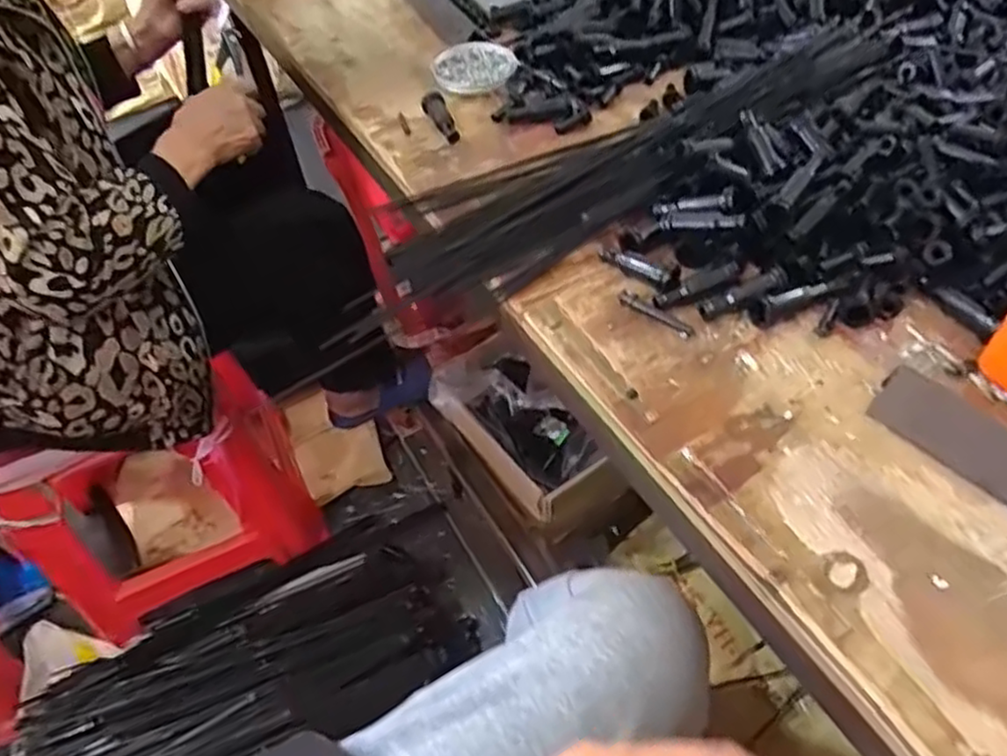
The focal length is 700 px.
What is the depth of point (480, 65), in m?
0.77
